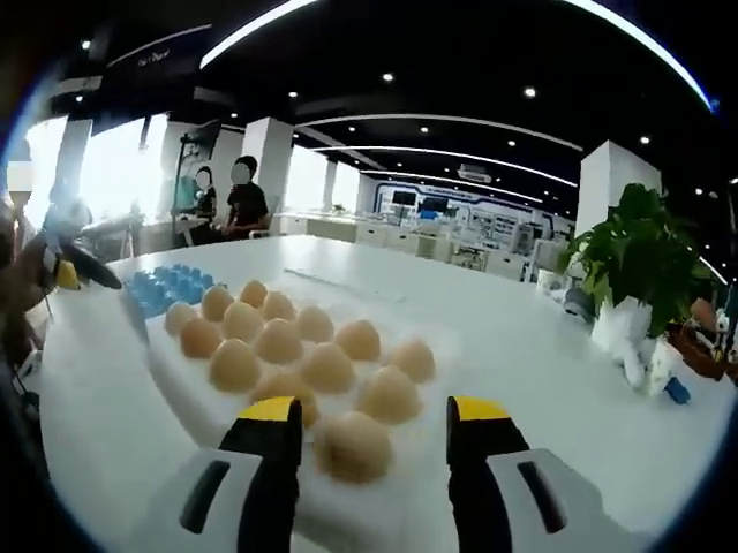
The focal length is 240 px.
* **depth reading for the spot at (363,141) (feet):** 16.9
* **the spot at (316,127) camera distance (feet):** 14.9
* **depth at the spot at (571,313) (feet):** 1.8
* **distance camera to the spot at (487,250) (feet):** 8.1
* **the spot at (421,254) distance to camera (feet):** 9.5
